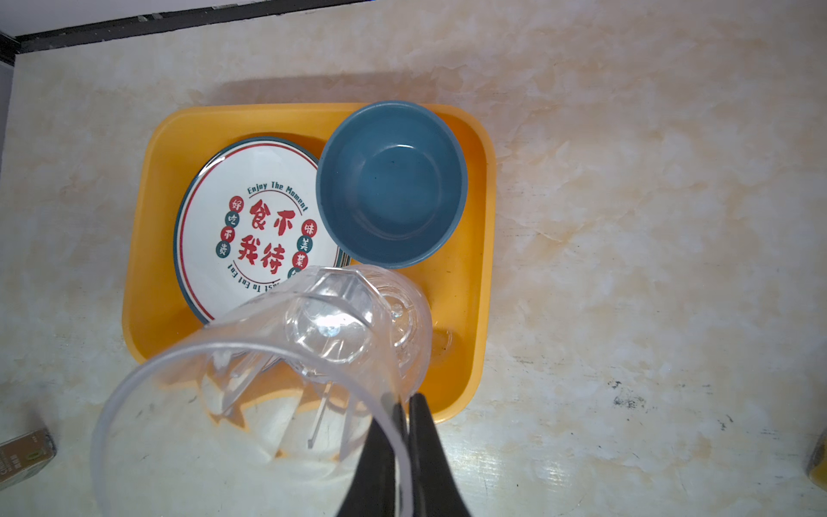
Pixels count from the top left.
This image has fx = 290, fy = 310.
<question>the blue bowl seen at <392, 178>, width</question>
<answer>116 millimetres</answer>
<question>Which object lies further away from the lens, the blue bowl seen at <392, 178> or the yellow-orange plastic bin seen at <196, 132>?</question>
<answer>The yellow-orange plastic bin</answer>
